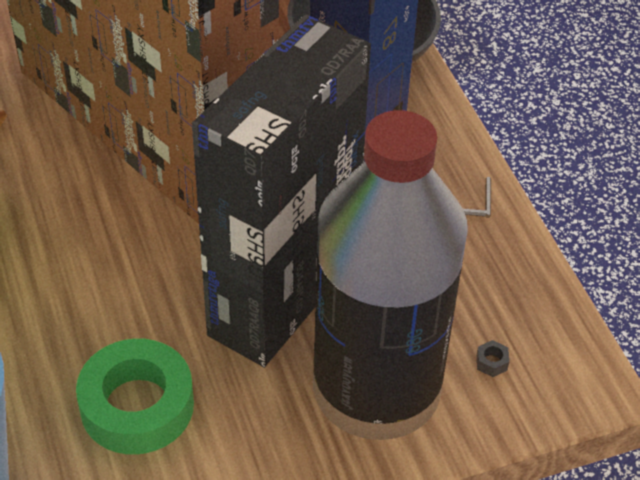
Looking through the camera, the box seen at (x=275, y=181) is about 23.5 inches away.
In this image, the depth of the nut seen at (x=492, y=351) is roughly 27.5 inches.
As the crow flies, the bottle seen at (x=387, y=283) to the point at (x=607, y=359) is 7.3 inches.
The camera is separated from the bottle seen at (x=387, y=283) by 22.5 inches.
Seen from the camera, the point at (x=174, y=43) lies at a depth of 26.1 inches.
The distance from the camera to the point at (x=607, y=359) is 27.7 inches.
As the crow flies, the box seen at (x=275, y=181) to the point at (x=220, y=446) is 5.8 inches.
